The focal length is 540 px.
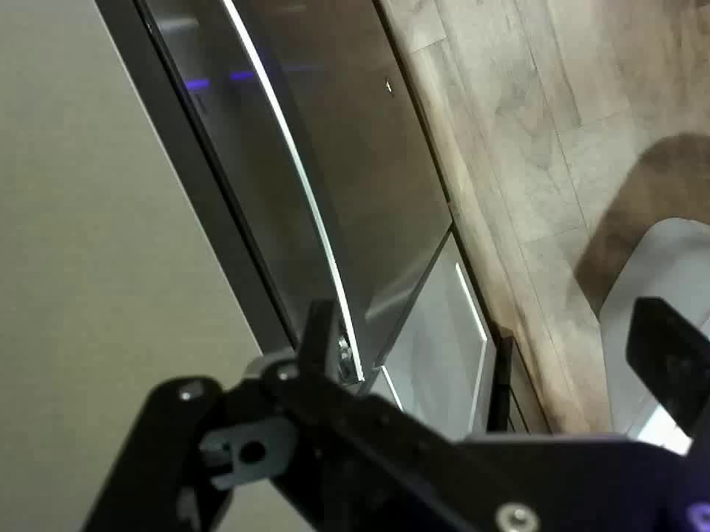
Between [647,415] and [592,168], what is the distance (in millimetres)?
616

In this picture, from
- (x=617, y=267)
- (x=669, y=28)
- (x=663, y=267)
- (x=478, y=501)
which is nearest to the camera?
(x=478, y=501)

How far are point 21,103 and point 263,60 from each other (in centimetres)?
17.9

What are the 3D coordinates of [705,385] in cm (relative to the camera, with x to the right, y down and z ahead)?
(8.1, 2.7, 12.0)

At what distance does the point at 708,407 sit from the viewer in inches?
3.72

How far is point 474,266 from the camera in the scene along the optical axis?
4.235 ft

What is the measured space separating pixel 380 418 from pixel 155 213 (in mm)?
341

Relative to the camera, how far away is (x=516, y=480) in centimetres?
8.5

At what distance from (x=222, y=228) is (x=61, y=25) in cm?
16.4

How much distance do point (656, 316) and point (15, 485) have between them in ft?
1.90

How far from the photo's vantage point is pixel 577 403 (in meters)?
1.33

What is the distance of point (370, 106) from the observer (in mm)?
904

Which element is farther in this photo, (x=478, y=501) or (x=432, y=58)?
(x=432, y=58)

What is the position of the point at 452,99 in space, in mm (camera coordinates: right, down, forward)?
(215, -368, 1187)

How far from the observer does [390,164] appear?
901 mm

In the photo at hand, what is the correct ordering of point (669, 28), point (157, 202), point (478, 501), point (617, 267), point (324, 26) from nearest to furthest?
point (478, 501) < point (157, 202) < point (324, 26) < point (669, 28) < point (617, 267)

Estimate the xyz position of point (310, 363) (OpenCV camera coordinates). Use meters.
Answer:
(-0.010, 0.022, 0.123)

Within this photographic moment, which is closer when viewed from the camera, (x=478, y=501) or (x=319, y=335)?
(x=478, y=501)

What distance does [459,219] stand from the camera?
1.27m

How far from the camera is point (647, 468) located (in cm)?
8.7

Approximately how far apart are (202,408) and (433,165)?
3.881 ft

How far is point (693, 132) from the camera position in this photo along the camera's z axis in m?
1.08

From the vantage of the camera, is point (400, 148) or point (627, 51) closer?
point (400, 148)
